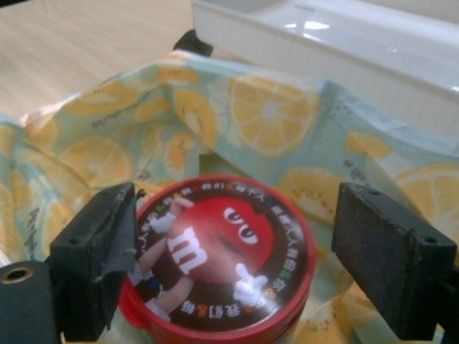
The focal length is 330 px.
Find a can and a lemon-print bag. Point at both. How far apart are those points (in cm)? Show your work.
Can: pixel (216, 289), depth ≈ 9.9 cm
Lemon-print bag: pixel (193, 116), depth ≈ 20.9 cm
Offset across the image ≈ 7.5 cm
Depth offset = 20.9 - 9.9 = 11.0 cm
Distance = √(offset across the image² + depth offset²) = √(7.5² + 11.0²) = 13.3 cm
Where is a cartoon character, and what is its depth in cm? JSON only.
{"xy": [216, 242], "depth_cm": 10.9}
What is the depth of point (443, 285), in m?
0.07
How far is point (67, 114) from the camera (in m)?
0.21
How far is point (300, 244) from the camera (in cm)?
10.8
